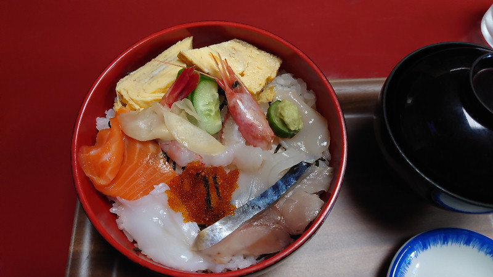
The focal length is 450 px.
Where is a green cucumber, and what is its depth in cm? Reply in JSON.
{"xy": [207, 104], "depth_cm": 26.3}
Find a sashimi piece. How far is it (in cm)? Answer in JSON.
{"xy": [277, 220], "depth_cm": 24.8}
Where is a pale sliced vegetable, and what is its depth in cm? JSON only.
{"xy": [192, 135], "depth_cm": 24.7}
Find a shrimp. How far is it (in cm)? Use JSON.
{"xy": [244, 107], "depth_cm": 26.0}
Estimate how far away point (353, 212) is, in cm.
27.9
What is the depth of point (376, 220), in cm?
27.7
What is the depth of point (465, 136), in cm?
22.5
